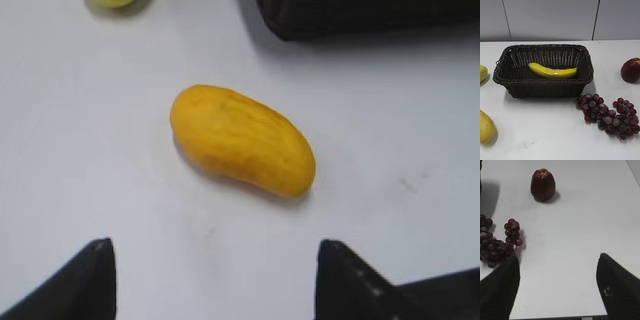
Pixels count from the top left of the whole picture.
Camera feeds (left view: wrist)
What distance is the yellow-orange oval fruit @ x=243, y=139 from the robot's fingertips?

around 213mm

